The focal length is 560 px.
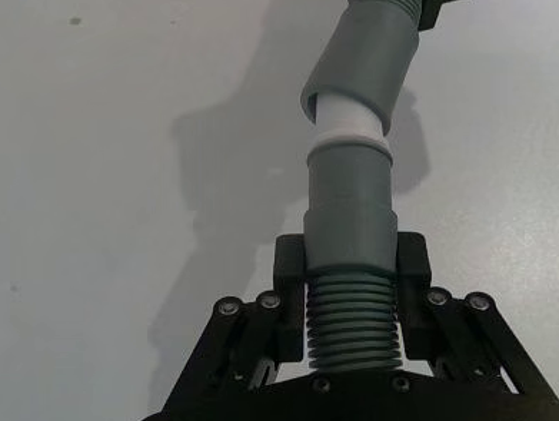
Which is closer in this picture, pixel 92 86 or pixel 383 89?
pixel 383 89

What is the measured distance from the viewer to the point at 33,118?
0.275 meters

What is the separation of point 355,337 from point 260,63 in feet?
0.652

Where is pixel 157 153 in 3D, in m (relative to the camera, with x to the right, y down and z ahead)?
(-0.057, -0.027, 0.273)

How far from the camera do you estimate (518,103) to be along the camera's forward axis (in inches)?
11.71

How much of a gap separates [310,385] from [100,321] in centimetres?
13.5

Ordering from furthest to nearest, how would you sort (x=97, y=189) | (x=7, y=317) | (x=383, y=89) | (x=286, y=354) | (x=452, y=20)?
(x=452, y=20) → (x=97, y=189) → (x=7, y=317) → (x=383, y=89) → (x=286, y=354)

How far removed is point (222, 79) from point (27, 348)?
0.159 meters

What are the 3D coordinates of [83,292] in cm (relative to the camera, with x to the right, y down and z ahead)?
(-7.8, 3.3, 23.5)

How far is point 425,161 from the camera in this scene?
11.15 inches

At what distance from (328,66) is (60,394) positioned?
5.98 inches

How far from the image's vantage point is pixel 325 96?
0.592 feet

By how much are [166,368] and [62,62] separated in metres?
0.168

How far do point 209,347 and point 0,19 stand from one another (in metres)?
0.247

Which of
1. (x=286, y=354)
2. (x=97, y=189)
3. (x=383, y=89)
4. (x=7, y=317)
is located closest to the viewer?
(x=286, y=354)

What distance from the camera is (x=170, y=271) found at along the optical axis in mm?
244

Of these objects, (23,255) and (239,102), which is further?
(239,102)

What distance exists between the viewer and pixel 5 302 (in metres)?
0.229

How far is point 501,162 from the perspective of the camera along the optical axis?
281 mm

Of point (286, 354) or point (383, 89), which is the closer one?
point (286, 354)

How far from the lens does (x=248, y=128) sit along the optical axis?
0.287m

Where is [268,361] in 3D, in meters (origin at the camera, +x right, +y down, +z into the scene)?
(-0.003, 0.038, 0.144)

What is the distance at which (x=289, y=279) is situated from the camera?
6.33 inches
